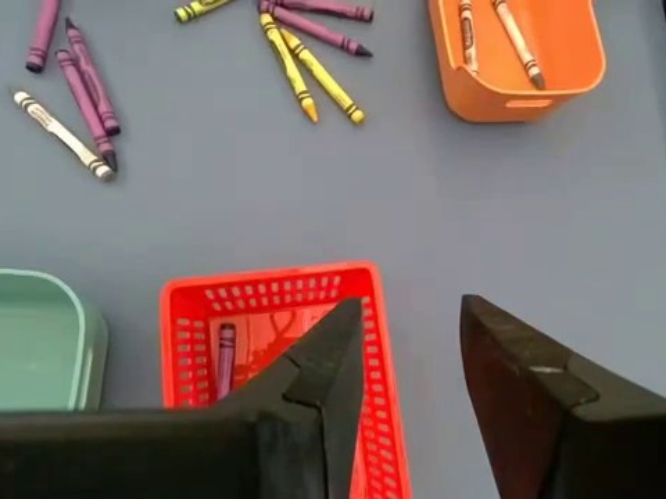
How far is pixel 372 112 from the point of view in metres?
0.33

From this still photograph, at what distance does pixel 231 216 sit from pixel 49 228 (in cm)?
10.9

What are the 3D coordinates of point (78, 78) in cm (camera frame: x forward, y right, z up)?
(30.8, -16.6, 11.3)

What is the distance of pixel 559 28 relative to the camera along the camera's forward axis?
330 millimetres

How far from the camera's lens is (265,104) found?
0.32 metres

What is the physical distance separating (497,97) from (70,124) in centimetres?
27.9

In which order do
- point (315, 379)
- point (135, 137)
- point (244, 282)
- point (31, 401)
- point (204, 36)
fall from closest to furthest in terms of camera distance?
point (315, 379) < point (244, 282) < point (31, 401) < point (135, 137) < point (204, 36)

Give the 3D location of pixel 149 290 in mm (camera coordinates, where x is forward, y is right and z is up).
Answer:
(287, -112, -25)

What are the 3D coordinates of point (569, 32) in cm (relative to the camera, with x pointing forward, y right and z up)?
(32.1, 17.6, 16.1)

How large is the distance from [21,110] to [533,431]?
0.35 m

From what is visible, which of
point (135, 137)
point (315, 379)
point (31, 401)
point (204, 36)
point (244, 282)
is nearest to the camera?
point (315, 379)

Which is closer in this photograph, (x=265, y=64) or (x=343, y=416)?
(x=343, y=416)

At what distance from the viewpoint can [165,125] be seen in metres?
0.31

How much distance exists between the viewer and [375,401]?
0.25 meters

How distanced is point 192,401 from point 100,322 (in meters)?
0.07

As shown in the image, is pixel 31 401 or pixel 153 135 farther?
pixel 153 135

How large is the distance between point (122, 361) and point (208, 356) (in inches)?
1.99

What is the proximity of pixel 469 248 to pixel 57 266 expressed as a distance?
0.27 metres

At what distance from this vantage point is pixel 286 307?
0.939 ft

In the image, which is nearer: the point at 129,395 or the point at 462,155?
the point at 129,395

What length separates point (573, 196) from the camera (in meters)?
0.33

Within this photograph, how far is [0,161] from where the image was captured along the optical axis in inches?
11.67

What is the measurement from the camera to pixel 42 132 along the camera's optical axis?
303mm
